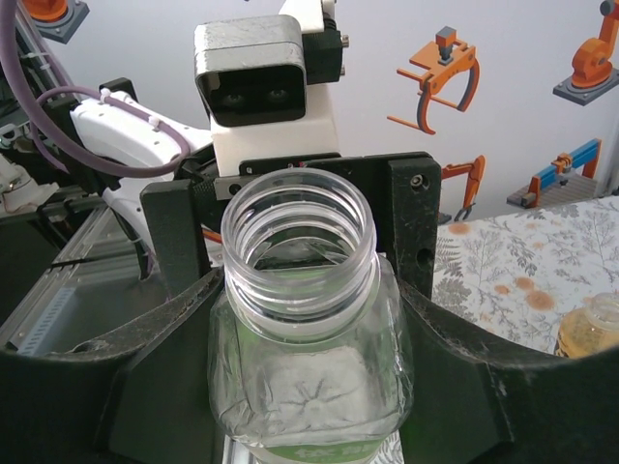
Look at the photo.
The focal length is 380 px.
Please tell me whether the spot at pixel (574, 26) or the spot at pixel (20, 227) is farther from the camera.
the spot at pixel (20, 227)

Where along the depth axis is the spot at pixel (582, 225), counting from the camera? No need to be exact.
approximately 705 millimeters

What margin of depth does the spot at pixel (39, 198) have over the spot at pixel (183, 52)? No need to be exact.
approximately 566 millimeters

Report the depth value at the spot at pixel (314, 307). No need to be exact.
approximately 102 millimeters

depth from camera for the spot at pixel (522, 208)
No need to be exact.
approximately 851 millimeters

Between the spot at pixel (314, 307) and the spot at pixel (522, 208), what's the distance? No need to be exact.
approximately 890 millimeters

